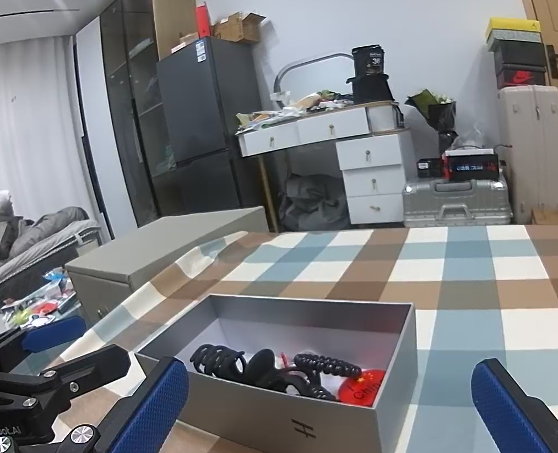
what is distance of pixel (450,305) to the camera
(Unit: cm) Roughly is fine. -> 30 centimetres
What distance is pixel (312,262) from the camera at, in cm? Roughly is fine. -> 50 centimetres
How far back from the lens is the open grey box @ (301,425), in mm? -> 156 millimetres
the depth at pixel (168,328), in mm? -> 258 millimetres
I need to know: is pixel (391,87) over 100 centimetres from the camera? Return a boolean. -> true
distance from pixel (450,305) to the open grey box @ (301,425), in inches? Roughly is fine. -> 8 inches
